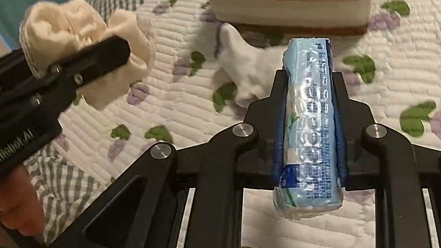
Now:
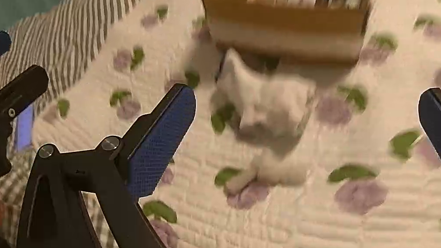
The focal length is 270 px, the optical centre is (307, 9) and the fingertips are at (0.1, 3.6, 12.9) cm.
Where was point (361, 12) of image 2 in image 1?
out of view
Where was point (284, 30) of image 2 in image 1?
out of view
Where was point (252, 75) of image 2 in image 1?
[248, 46]
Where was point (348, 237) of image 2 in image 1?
[342, 228]
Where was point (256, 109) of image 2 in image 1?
[252, 81]
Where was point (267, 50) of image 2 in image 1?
[270, 23]
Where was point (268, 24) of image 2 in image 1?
out of view
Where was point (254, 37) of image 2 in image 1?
[255, 11]
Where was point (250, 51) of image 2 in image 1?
[253, 26]
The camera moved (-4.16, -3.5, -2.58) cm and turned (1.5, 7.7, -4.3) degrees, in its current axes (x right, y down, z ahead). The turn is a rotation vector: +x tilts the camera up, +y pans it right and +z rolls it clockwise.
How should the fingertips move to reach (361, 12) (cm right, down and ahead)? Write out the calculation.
In image 1: out of view, so can't triangulate
Depth by eye ≈ 31.0 cm
Right of the camera = (x - centre x) × depth / focal length = (361 - 307) × 31.0 / 270 = 6.2 cm
Down from the camera = (y - centre y) × depth / focal length = (12 - 9) × 31.0 / 270 = 0.3 cm
Offset = (right, down, depth) - fingertips = (6.2, 0.3, 31.0) - (0.1, 3.6, 12.9) = (6.1, -3.3, 18.1) cm
Between the fingers? no
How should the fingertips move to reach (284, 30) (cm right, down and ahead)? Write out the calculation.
In image 1: out of view, so can't triangulate
Depth by eye ≈ 33.6 cm
Right of the camera = (x - centre x) × depth / focal length = (284 - 307) × 33.6 / 270 = -2.9 cm
Down from the camera = (y - centre y) × depth / focal length = (30 - 9) × 33.6 / 270 = 2.6 cm
Offset = (right, down, depth) - fingertips = (-2.9, 2.6, 33.6) - (0.1, 3.6, 12.9) = (-3.0, -1.0, 20.7) cm
Between the fingers? no
